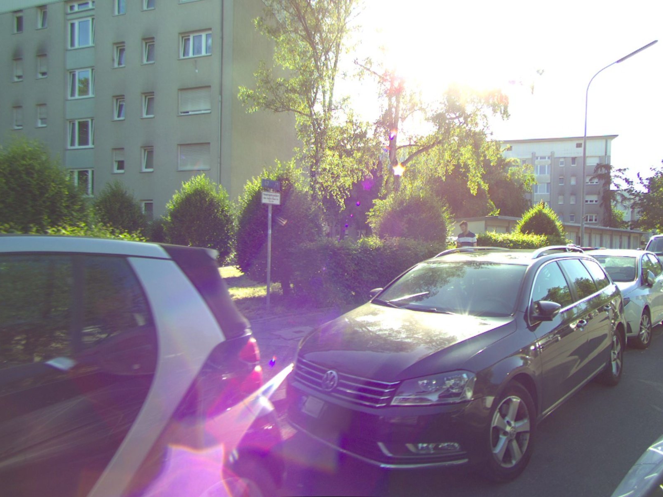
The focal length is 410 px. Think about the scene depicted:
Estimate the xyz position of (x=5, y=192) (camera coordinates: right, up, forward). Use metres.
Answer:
(-4.51, 0.74, 5.67)

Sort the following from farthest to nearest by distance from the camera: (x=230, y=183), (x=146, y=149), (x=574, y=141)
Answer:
1. (x=574, y=141)
2. (x=146, y=149)
3. (x=230, y=183)

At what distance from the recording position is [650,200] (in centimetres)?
4666

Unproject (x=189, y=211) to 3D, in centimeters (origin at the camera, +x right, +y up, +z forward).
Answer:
(-443, 110, 1286)

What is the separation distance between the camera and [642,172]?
46710mm

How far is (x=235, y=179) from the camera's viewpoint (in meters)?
19.9

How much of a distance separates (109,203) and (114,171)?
8568 millimetres

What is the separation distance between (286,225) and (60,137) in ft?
67.9

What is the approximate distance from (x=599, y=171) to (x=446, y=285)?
65829 millimetres

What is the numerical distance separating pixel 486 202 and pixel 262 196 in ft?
84.7

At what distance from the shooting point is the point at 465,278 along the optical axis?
4011mm

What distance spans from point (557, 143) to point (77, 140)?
60.5m

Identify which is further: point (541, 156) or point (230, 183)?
point (541, 156)

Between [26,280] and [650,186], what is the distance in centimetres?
5881

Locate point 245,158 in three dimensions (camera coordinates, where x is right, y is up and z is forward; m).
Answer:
(-4.38, 4.43, 20.82)

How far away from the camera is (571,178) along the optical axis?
2339 inches

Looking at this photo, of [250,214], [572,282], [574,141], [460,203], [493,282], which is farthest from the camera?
[574,141]

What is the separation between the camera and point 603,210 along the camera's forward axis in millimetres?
58322

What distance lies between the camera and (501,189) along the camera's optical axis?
1570 inches

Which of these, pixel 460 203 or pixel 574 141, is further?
pixel 574 141

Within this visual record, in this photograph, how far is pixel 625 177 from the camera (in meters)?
53.5

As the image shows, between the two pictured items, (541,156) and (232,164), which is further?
(541,156)

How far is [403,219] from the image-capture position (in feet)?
38.6
